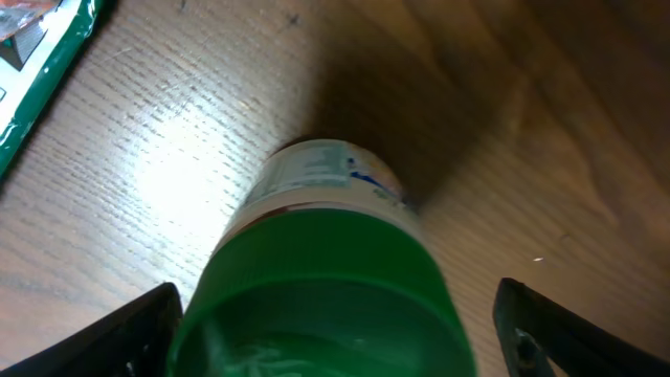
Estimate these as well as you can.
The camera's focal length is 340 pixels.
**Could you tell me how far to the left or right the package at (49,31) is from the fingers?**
left by 9.3 cm

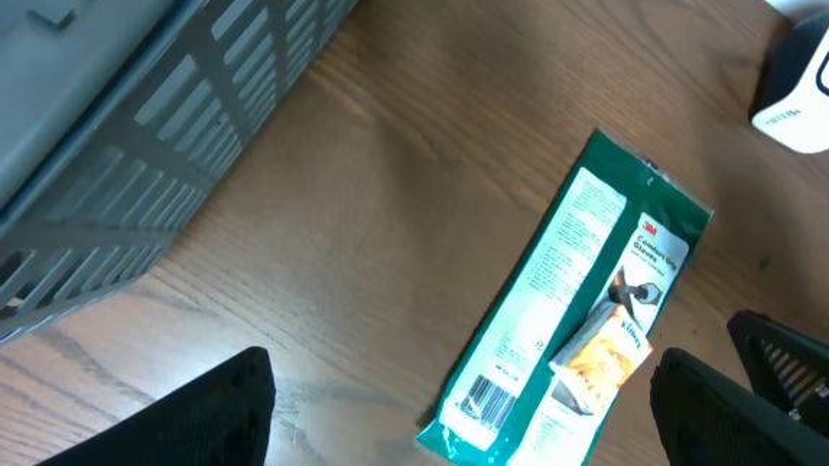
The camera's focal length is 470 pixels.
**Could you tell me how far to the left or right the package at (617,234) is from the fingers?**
right by 13.2 cm

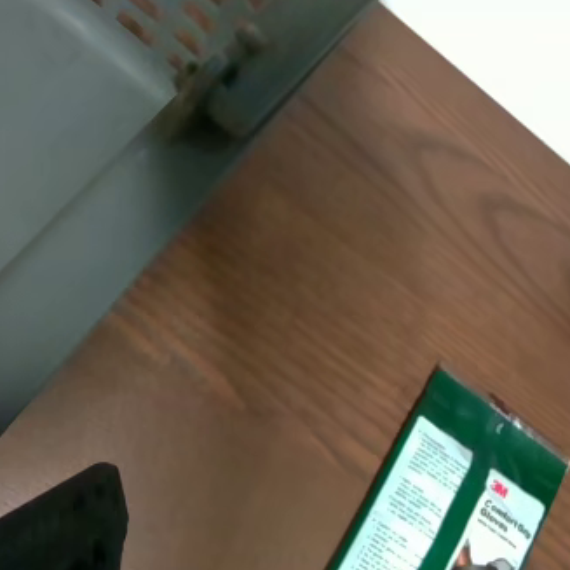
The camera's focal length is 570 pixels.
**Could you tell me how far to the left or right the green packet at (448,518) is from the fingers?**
right by 5.6 cm

